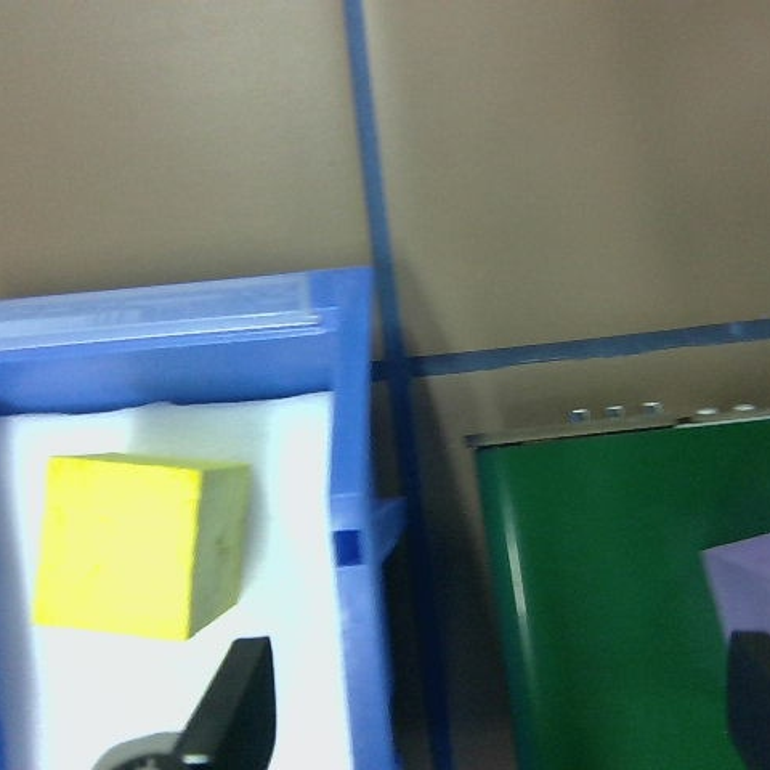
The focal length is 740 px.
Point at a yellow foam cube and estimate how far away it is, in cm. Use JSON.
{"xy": [141, 533], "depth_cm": 26.8}
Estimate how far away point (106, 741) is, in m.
0.33
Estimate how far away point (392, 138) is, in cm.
37.4
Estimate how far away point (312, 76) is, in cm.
37.9
